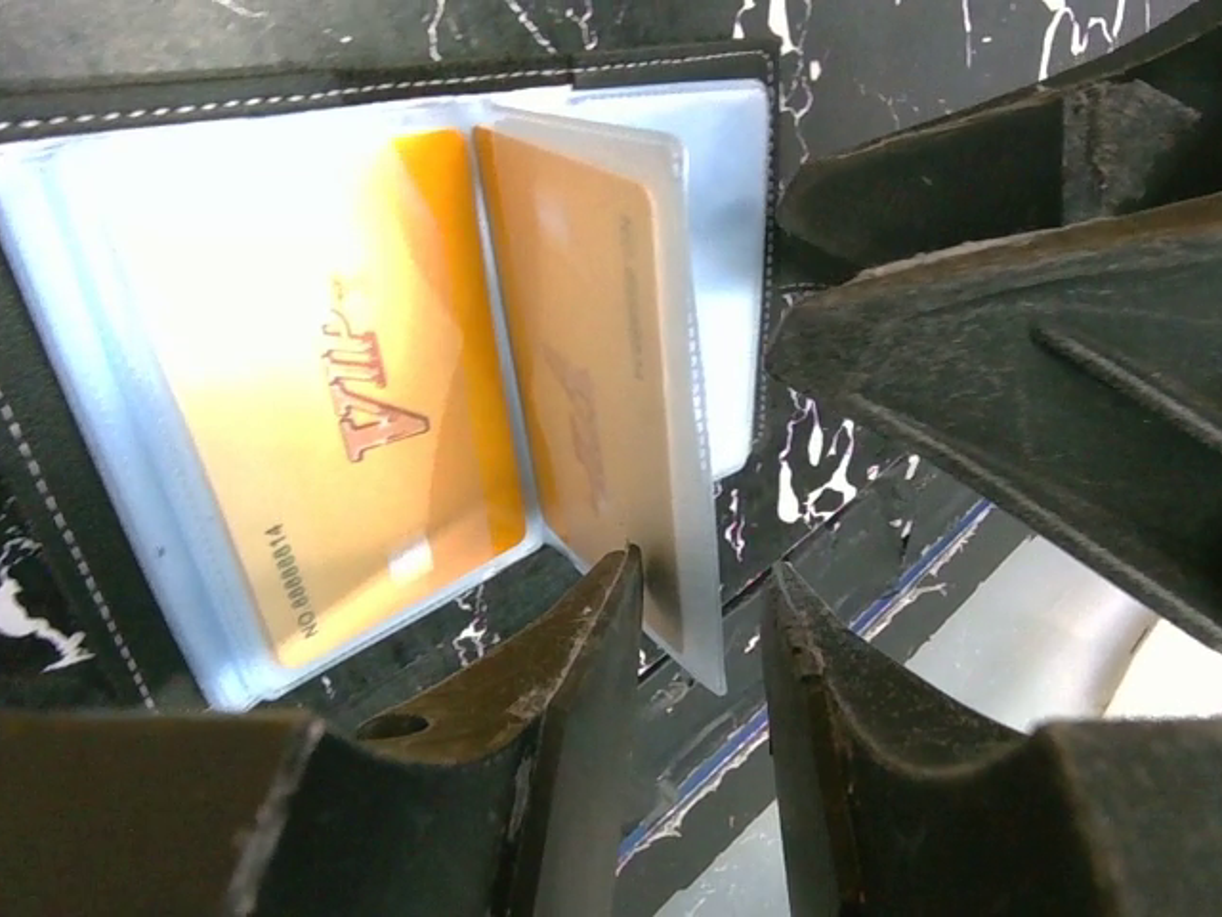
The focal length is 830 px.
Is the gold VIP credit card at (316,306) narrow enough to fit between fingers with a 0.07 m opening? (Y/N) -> Y
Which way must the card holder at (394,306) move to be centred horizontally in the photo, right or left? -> Right
